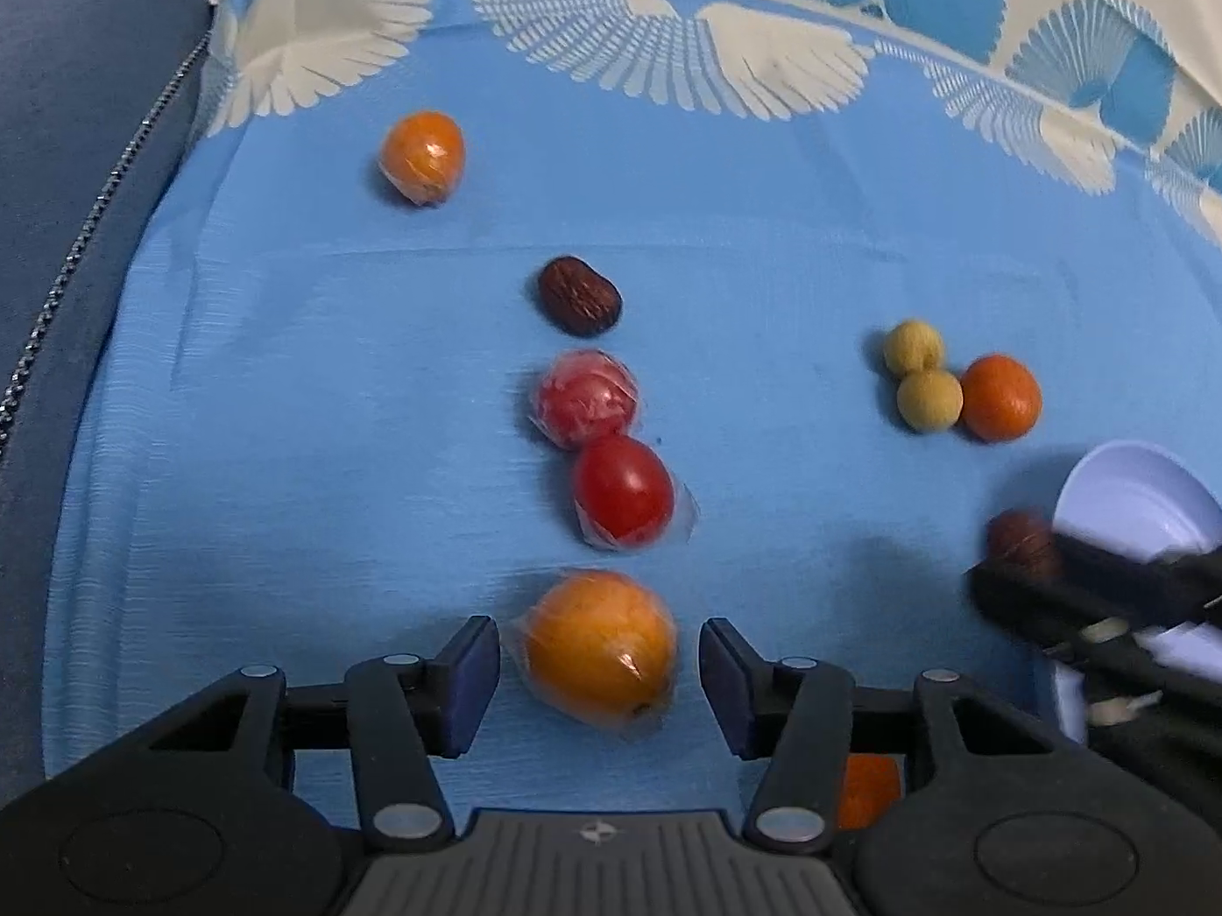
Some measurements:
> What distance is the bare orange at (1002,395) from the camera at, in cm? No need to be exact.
23 centimetres
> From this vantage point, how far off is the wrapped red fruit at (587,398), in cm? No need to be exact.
20 centimetres
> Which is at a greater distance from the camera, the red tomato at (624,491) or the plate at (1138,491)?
the plate
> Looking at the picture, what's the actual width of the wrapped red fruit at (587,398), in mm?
30 millimetres
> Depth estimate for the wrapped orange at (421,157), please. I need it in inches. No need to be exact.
9 inches
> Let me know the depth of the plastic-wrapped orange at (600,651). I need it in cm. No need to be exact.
15 centimetres
